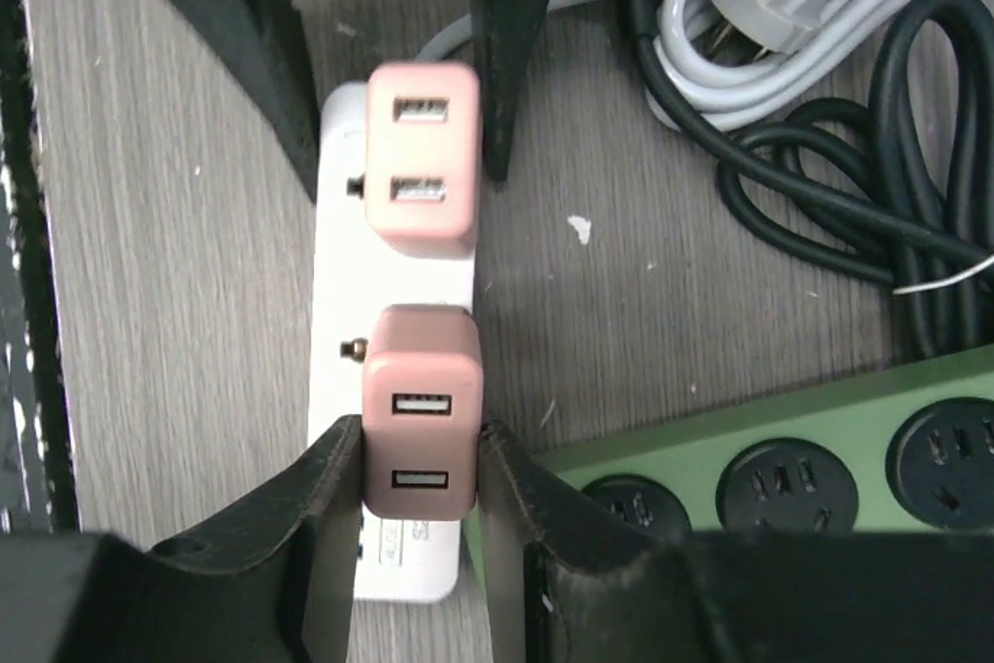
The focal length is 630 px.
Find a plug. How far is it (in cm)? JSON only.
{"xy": [423, 379], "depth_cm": 13.1}
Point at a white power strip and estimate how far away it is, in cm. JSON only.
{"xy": [368, 278], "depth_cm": 18.7}
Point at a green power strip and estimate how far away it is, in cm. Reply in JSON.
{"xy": [845, 416], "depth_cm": 17.0}
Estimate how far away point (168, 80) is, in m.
0.220
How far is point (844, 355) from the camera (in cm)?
21.3
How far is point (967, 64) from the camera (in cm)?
18.1
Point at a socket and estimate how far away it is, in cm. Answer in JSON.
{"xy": [784, 491], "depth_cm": 17.3}
